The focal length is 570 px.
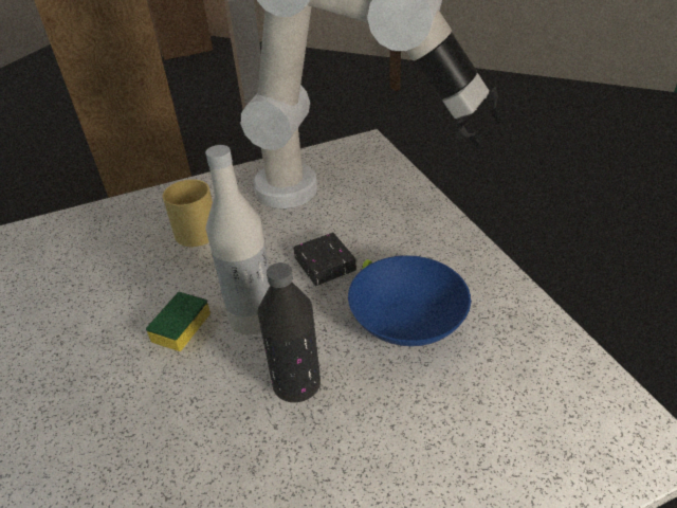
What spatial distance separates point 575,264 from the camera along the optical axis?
2.104m

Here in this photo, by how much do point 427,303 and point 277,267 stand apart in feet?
1.053

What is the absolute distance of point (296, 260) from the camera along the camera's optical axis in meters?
1.006

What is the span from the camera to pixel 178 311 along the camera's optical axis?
2.883ft

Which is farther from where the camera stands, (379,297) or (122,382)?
(379,297)

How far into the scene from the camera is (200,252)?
1.037 metres

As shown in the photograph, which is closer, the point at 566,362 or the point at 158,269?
the point at 566,362

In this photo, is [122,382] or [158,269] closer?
[122,382]

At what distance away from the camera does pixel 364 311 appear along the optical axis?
0.879 meters

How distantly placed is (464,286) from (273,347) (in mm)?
321

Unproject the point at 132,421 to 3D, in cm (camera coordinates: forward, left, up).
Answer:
(77.0, 27.8, -22.7)

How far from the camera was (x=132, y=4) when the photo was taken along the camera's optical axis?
2.041 meters

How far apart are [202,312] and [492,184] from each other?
1.901 metres

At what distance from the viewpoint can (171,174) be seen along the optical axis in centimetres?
249.1

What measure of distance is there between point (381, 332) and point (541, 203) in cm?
176.2

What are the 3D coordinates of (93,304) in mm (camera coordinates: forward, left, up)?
(947, 407, -84)

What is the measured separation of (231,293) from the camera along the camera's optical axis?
2.709 feet
